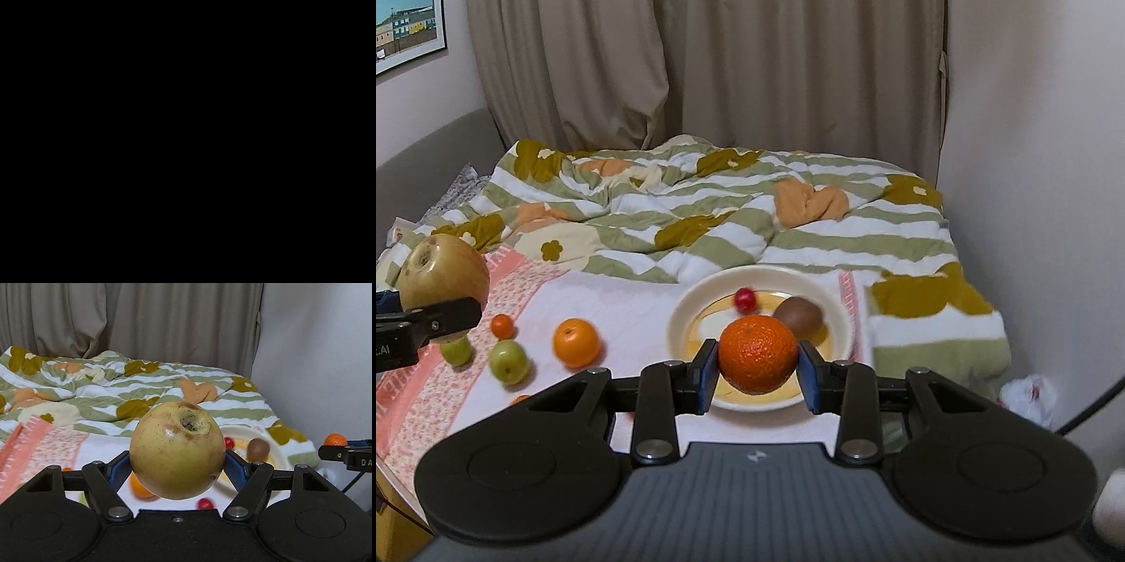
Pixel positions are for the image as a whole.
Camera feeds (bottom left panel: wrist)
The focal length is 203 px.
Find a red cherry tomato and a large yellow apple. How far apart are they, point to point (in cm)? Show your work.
Red cherry tomato: at (205, 502), depth ~ 30.1 cm
Large yellow apple: at (177, 450), depth ~ 11.2 cm
Difference in the image plane ~ 13.8 cm
Depth difference = 30.1 - 11.2 = 18.9 cm
Total distance = sqrt(difference in the image plane**2 + depth difference**2) = sqrt(13.8**2 + 18.9**2) = 23.4 cm
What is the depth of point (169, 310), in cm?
131.7
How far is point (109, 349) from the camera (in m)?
1.381
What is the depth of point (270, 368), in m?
1.228
